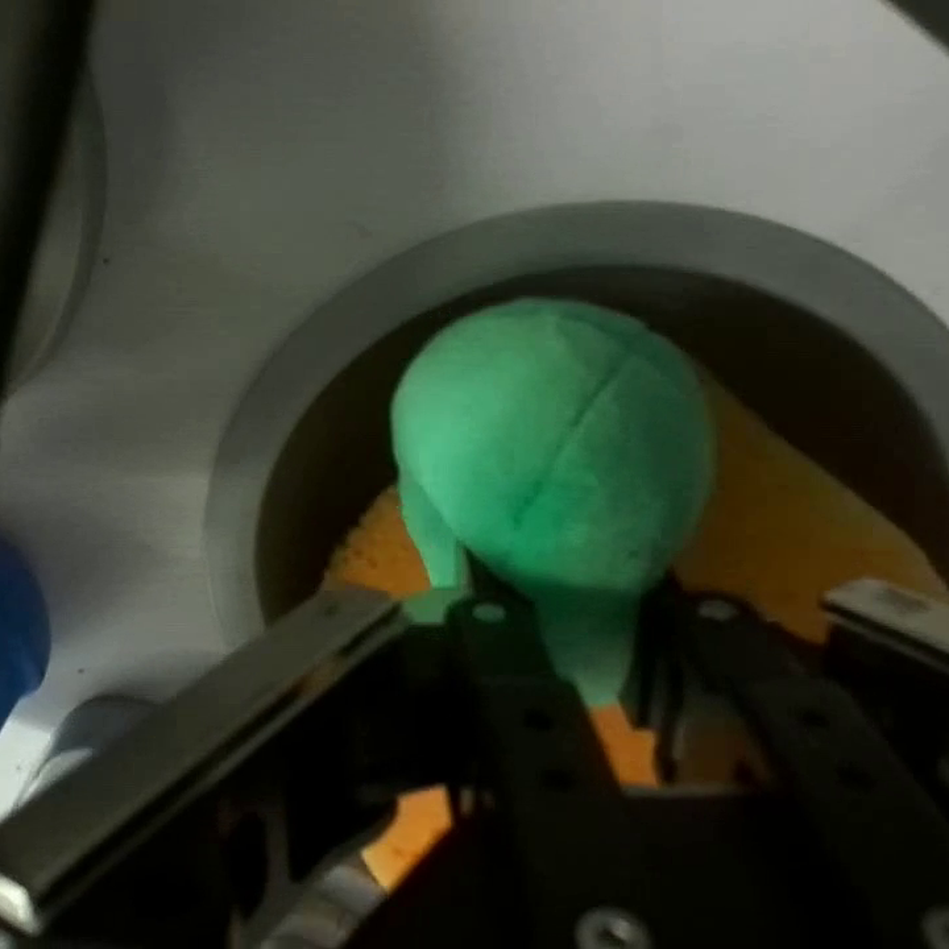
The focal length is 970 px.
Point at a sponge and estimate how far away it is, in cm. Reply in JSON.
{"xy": [554, 443], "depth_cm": 13.7}
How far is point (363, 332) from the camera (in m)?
0.19
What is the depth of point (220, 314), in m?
0.19
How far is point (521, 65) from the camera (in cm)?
16.2
